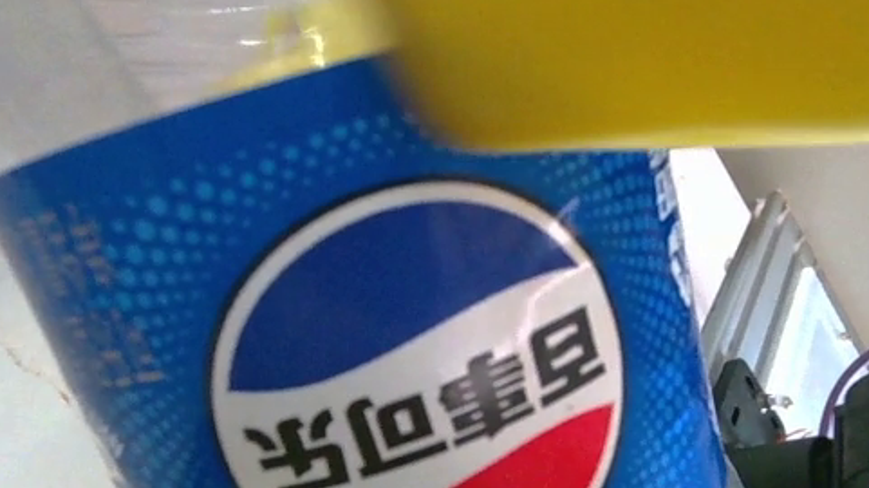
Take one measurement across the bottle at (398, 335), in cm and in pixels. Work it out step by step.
Physical size ~ 4.8 cm
Edges: (88, 415), (683, 262)
Size in pixels = sqrt((683 - 88)**2 + (415 - 262)**2) = 614 px
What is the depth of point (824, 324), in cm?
58.0
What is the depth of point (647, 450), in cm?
5.7
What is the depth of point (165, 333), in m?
0.047
